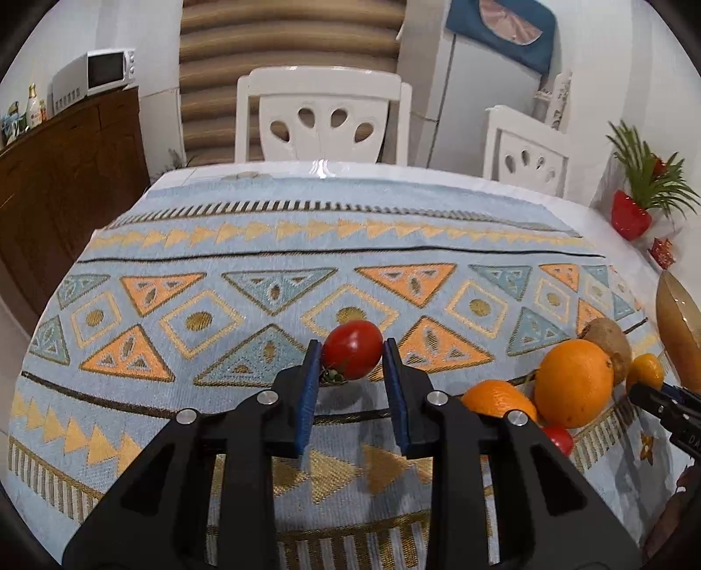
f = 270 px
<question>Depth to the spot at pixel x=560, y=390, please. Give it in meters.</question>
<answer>It's about 0.111 meters away.</answer>
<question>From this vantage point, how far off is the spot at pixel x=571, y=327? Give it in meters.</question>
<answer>Roughly 0.187 meters from the viewpoint.</answer>
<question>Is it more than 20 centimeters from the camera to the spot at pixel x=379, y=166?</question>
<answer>yes</answer>
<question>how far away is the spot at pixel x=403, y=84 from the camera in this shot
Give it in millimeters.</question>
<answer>It's roughly 461 millimeters from the lens.</answer>
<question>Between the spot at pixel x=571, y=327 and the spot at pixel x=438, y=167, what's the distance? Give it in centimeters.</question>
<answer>The distance is about 102.1 centimeters.</answer>
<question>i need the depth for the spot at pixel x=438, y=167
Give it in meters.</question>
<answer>Roughly 1.045 meters from the viewpoint.</answer>
